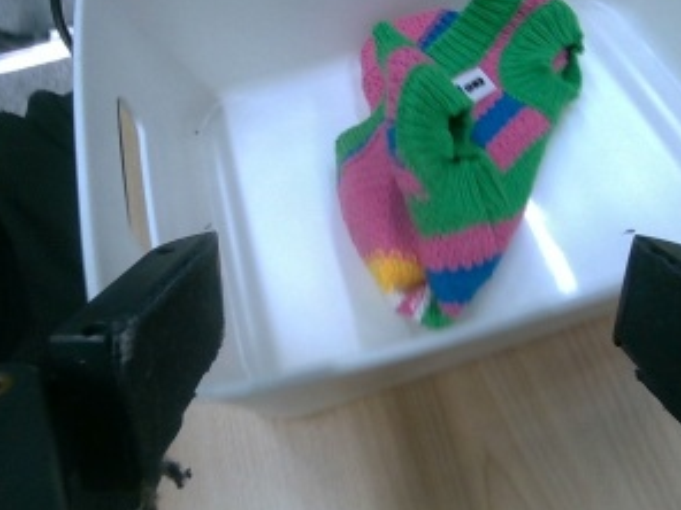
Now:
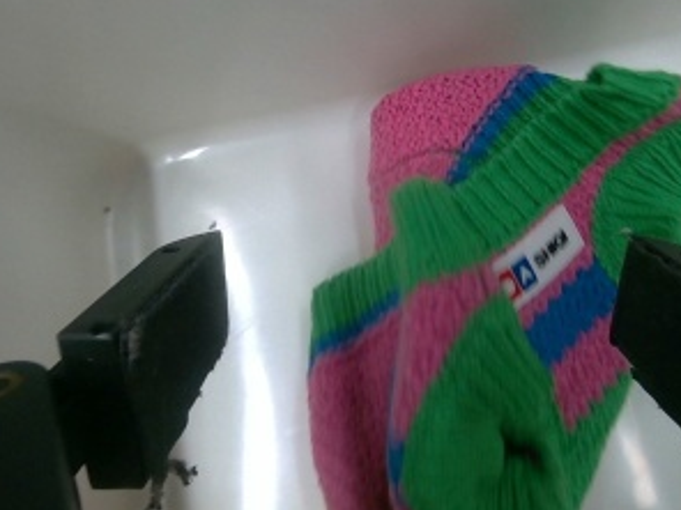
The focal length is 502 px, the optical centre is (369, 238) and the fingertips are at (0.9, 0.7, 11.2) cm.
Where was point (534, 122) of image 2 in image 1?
[452, 26]
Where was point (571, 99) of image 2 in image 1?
[469, 6]
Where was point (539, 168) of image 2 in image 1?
[460, 49]
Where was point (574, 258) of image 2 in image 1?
[490, 93]
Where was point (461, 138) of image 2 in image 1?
[413, 44]
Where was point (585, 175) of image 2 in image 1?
[489, 54]
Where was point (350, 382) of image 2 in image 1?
[361, 171]
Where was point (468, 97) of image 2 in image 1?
[414, 26]
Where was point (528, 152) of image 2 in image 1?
[452, 41]
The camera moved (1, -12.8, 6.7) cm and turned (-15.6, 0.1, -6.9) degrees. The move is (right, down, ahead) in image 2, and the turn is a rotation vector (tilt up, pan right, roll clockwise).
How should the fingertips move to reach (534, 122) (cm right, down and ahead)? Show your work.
Match in image 1: (452, 26)
Lens distortion: small
Corrected for the turn = (452, 26) rotated by (15.6, -0.1, 6.9) degrees = (504, -146)
Parallax in y = -146 − 122 = -268 px
Pixels from centre = -146 − 238 = -384 px
Depth = (focal length × move down − pixels from centre × move ahead) ÷ parallax = (502 × (-12.8) − (-384) × 6.7) ÷ (-268) = (-6425.6 − (-2572.8)) ÷ (-268) = -3852.8 ÷ (-268) = 14.4 cm
Right of the camera = (x − centre x) × depth ÷ focal length = (534 − 369) × 14.4 ÷ 502 = 4.7 cm
Down from the camera = (y − centre y) × depth ÷ focal length = (122 − 238) × 14.4 ÷ 502 = -3.3 cm
From the fingertips = (right, down, depth) − fingertips = (4.7, -3.3, 14.4) − (0.9, 0.7, 11.2) = (3.8, -4.0, 3.2) cm
Between the fingers? no
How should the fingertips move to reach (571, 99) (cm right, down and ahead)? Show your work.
Match in image 1: (469, 6)
Lens distortion: small
Corrected for the turn = (469, 6) rotated by (15.6, -0.1, 6.9) degrees = (528, -171)
Parallax in y = -171 − 99 = -270 px
Pixels from centre = -171 − 238 = -409 px
Depth = (focal length × move down − pixels from centre × move ahead) ÷ parallax = (502 × (-12.8) − (-409) × 6.7) ÷ (-270) = (-6425.6 − (-2740.3)) ÷ (-270) = -3685.3 ÷ (-270) = 13.6 cm
Right of the camera = (x − centre x) × depth ÷ focal length = (571 − 369) × 13.6 ÷ 502 = 5.5 cm
Down from the camera = (y − centre y) × depth ÷ focal length = (99 − 238) × 13.6 ÷ 502 = -3.8 cm
From the fingertips = (right, down, depth) − fingertips = (5.5, -3.8, 13.6) − (0.9, 0.7, 11.2) = (4.6, -4.5, 2.4) cm
Between the fingers? no
